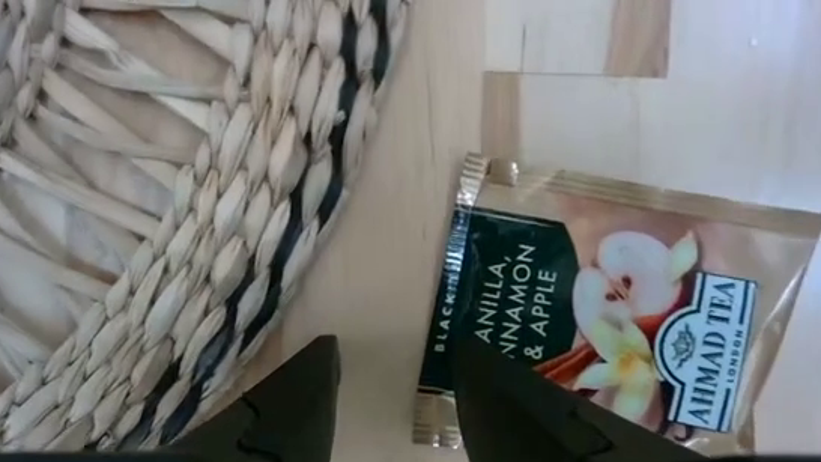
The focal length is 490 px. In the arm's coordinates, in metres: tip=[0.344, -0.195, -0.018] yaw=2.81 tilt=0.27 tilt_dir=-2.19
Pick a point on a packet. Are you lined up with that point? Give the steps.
Packet: at (624, 280)
Spot straight below the gripper: (396, 361)
Error right in the picture ~ 0.045 m
Error up in the picture ~ 0.019 m
Picture right, in the arm's axes = (cos(yaw), sin(yaw)) = (cos(2.81), sin(2.81)) = (-0.946, 0.326)
Picture up, in the arm's axes = (-sin(yaw), cos(yaw)) = (-0.326, -0.946)
Move = error right * picture right + error up * picture up = 0.045 * (-0.946, 0.326) + 0.019 * (-0.326, -0.946) = (-0.049, -0.003) m
Target = tip + move = (0.344, -0.195) + (-0.049, -0.003) = (0.295, -0.198) m
Distance to move = sqrt((-0.049)**2 + (-0.003)**2) = 0.049 m
Lined up (within 0.02 m)? 0.049 >= 0.02, so no
